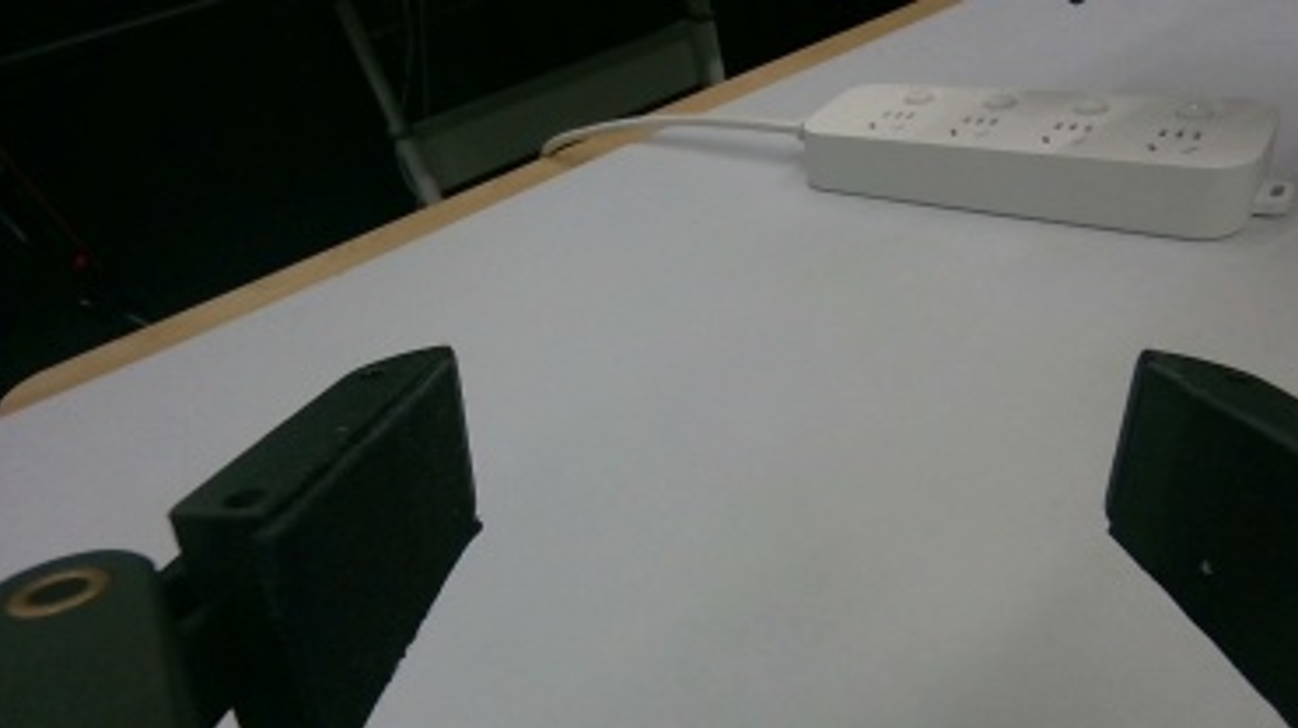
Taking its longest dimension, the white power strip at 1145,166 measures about 20 centimetres.
